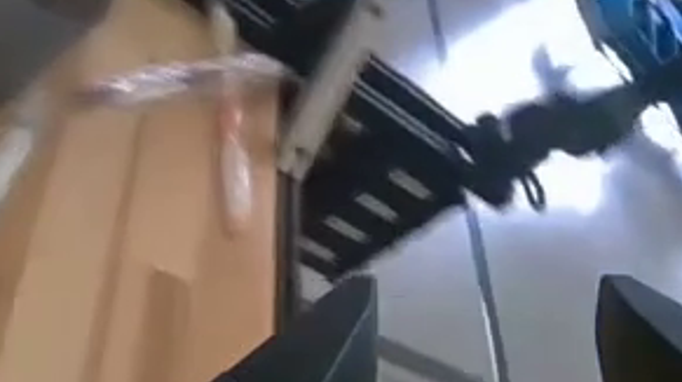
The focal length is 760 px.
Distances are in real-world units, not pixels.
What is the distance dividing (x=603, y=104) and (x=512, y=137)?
9.2 centimetres

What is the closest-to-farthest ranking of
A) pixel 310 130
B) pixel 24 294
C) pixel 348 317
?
pixel 348 317 → pixel 24 294 → pixel 310 130

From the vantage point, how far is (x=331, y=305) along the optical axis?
94 millimetres

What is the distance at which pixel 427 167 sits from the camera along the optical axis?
0.69 m

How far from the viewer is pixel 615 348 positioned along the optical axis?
94mm

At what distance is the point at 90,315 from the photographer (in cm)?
37.0

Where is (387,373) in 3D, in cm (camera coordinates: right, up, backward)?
(12.2, -45.3, -190.5)

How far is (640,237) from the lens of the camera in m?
3.81

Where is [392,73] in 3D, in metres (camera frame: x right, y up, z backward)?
(0.049, 0.107, -0.689)

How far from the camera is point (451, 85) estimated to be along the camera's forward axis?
3.14 m

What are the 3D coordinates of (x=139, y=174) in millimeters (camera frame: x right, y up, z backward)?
(-110, 10, -438)

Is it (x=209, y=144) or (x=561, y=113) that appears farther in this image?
(x=561, y=113)

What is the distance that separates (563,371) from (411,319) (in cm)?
75.5

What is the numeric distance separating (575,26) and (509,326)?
254.5 cm

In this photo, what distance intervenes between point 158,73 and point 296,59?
13.2cm

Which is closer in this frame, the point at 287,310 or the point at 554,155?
the point at 287,310

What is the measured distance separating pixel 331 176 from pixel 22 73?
1.150ft

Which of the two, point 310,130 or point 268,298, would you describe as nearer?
point 268,298

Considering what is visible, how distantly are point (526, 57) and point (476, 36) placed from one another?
520mm

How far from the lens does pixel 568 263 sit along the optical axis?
3057 millimetres

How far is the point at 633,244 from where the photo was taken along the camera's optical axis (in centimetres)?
370.1

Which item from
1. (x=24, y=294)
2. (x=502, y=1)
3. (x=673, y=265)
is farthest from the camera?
(x=502, y=1)

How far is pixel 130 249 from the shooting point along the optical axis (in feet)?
1.33
